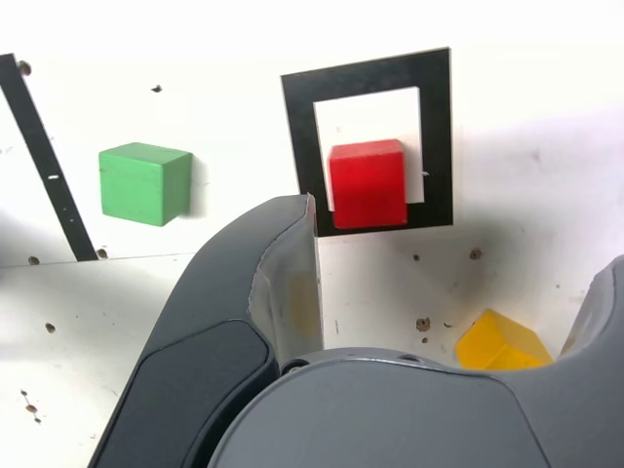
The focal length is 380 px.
State how much farther from the camera the spot at x=595, y=106 is than the spot at x=197, y=348.
14.1 cm
Find the depth of the spot at x=407, y=85.
22.0 cm
Compute the norm of the vector from the spot at x=197, y=348 to the spot at x=287, y=21.
20.4 cm
Looking at this photo, what's the depth of the spot at x=287, y=21?
21.6 cm
Depth reading at the spot at x=507, y=66?
21.0 cm
what is distance of the spot at x=617, y=163 to the camera
22.1 cm
